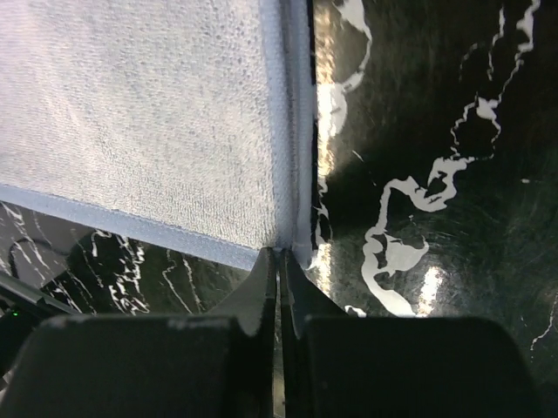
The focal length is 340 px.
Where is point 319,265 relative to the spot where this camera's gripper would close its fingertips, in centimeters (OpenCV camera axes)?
(1.8, 0.4, 0.5)

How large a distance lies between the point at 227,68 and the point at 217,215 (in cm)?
6.4

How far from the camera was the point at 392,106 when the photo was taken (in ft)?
0.34

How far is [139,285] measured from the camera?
0.848ft

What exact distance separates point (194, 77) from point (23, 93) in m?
0.11

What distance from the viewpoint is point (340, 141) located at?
0.12 m

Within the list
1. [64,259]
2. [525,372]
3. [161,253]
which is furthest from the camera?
[64,259]

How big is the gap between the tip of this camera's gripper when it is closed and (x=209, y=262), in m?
0.06

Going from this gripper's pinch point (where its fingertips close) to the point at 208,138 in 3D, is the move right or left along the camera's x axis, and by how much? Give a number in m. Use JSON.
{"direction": "left", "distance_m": 0.028}

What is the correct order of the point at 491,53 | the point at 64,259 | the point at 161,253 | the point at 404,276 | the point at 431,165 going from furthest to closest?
the point at 64,259
the point at 161,253
the point at 404,276
the point at 431,165
the point at 491,53

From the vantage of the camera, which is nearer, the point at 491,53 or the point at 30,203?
the point at 491,53

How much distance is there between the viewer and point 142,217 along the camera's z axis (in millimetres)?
180

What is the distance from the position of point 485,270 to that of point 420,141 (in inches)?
2.05

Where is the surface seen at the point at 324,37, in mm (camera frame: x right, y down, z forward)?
(13, -52, 101)

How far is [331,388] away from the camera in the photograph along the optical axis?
3.0 cm

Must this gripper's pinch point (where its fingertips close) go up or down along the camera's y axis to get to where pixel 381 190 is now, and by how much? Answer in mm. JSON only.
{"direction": "up", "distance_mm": 27}

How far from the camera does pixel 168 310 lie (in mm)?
260

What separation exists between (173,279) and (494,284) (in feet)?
0.60

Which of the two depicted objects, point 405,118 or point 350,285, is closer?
point 405,118

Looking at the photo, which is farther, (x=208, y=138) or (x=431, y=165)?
(x=208, y=138)

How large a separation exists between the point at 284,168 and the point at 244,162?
0.69 inches

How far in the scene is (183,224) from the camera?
168 millimetres

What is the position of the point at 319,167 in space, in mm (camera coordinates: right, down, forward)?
(14, -17, 126)

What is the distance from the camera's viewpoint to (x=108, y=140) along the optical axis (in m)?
0.16

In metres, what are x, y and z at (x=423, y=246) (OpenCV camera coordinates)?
(0.051, 0.012, 0.124)

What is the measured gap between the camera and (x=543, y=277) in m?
0.11

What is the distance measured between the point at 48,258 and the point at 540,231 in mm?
379
